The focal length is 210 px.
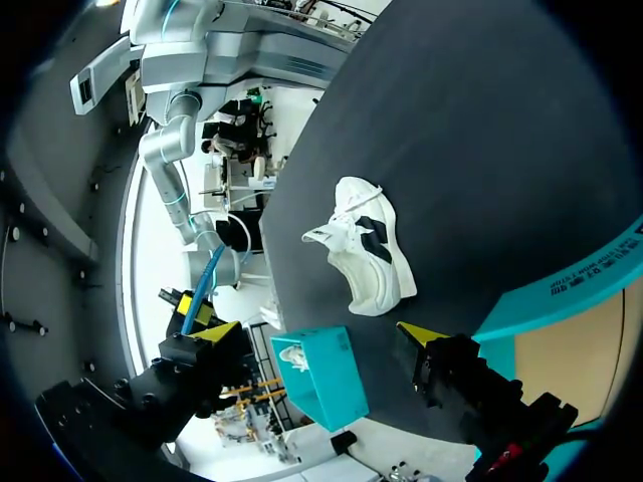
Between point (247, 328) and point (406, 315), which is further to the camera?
point (247, 328)

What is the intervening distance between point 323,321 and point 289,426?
3337 mm

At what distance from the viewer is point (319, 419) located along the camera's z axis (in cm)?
49.6

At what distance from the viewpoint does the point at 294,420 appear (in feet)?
8.589

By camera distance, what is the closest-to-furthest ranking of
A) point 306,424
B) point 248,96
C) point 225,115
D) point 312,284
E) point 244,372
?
1. point 312,284
2. point 244,372
3. point 306,424
4. point 225,115
5. point 248,96

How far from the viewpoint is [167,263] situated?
9.119 feet

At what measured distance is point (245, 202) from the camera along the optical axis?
3.462 metres

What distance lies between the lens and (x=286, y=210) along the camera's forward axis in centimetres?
85.9

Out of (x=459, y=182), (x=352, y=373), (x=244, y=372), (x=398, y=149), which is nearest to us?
(x=459, y=182)

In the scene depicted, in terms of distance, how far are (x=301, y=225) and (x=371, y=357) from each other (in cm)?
48.9

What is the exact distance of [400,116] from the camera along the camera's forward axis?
0.332 metres

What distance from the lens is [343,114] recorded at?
1.568 feet

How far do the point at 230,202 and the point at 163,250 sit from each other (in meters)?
1.420

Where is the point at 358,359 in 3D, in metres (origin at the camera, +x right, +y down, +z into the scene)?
(0.108, 0.316, 0.522)

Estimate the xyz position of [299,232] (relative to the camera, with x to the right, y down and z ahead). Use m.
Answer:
(-0.070, -0.049, 0.765)

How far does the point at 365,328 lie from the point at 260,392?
8.625ft

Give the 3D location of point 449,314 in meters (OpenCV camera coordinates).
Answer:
(0.218, 0.115, 0.293)

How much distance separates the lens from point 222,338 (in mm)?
80

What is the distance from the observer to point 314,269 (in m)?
0.690

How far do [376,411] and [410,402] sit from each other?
159mm

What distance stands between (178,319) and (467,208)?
0.484m

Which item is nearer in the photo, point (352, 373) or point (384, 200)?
point (384, 200)

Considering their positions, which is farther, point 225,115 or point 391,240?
point 225,115
